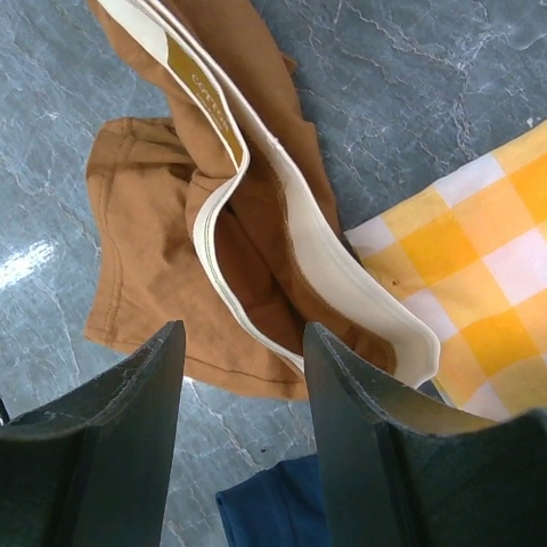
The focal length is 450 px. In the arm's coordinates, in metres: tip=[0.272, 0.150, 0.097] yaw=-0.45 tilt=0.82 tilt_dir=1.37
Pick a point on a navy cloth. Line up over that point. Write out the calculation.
Navy cloth: pixel (272, 509)
Spot straight below the gripper: (279, 309)
Error right in the picture ≈ -0.005 m
Error up in the picture ≈ -0.104 m
Picture right, in the arm's axes = (cos(yaw), sin(yaw)) = (cos(-0.45), sin(-0.45)) = (0.900, -0.435)
Picture up, in the arm's axes = (-sin(yaw), cos(yaw)) = (0.435, 0.900)
Move = error right × picture right + error up × picture up = -0.005 × (0.900, -0.435) + (-0.104) × (0.435, 0.900) = (-0.050, -0.091) m
New position = tip + move = (0.272, 0.150) + (-0.050, -0.091) = (0.222, 0.059) m
Length of the move = √((-0.050)² + (-0.091)²) = 0.104 m
Lined up before the move (within 0.02 m)? 0.104 ≥ 0.02, so no
